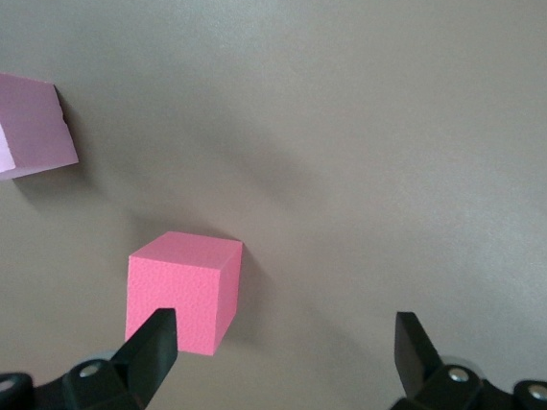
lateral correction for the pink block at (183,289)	Left.
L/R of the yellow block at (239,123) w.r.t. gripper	Not in view.
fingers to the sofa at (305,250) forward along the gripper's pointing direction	Not in this picture.
